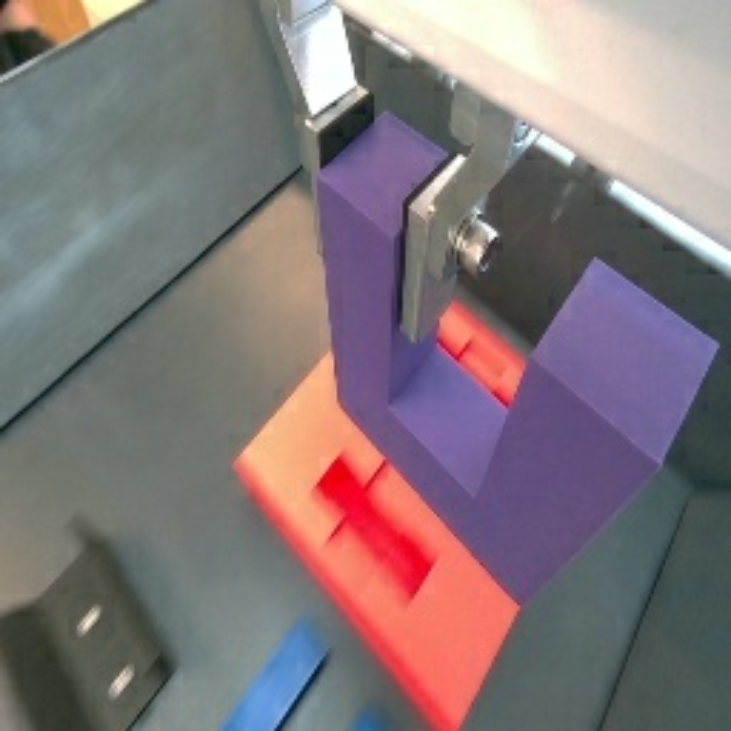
Give the depth of the point at (495,158) relative to the camera.
1) 55 mm
2) 95 mm
-> 2) 95 mm
What is the Euclidean distance between the point at (101,184) and the point at (546,372)?
1) 1140 mm
2) 247 mm
3) 530 mm
4) 2450 mm
-> 3) 530 mm
Depth estimate for the point at (546,372), please.
1) 355 mm
2) 187 mm
3) 98 mm
-> 3) 98 mm
If I'm looking through this camera, how far away is the point at (101,184)?
1) 969 mm
2) 489 mm
-> 2) 489 mm
Along the viewing direction, how far away is the point at (32,452)?
1) 439 mm
2) 241 mm
-> 1) 439 mm
Depth reading at the point at (278,543)?
1) 263 mm
2) 171 mm
3) 624 mm
4) 405 mm
-> 4) 405 mm
